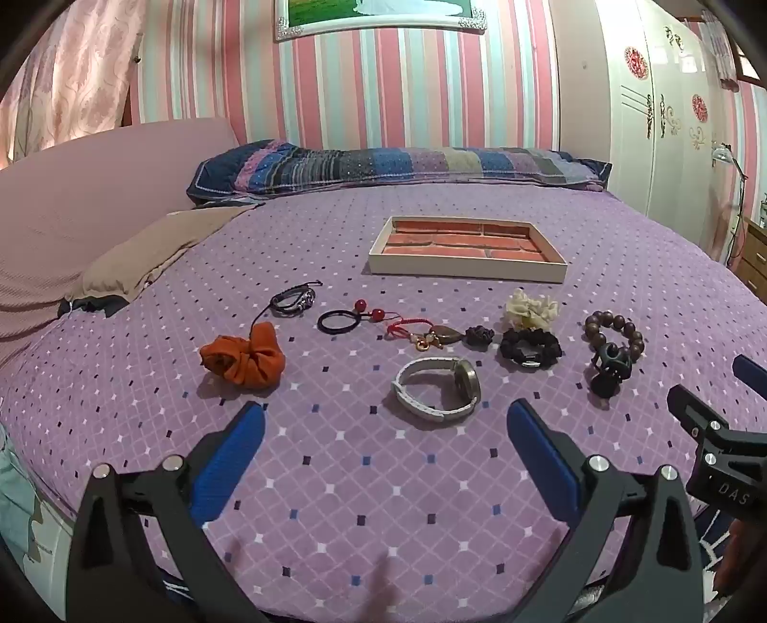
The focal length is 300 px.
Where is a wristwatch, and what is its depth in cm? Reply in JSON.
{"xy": [467, 384], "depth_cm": 24.4}
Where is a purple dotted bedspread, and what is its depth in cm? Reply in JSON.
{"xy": [347, 483], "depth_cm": 20.7}
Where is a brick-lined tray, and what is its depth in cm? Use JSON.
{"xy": [411, 245], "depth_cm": 58.2}
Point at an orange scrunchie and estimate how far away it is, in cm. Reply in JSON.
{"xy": [254, 364], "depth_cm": 26.9}
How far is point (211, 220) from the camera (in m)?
0.887
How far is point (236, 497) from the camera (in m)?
0.191
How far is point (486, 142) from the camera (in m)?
1.651
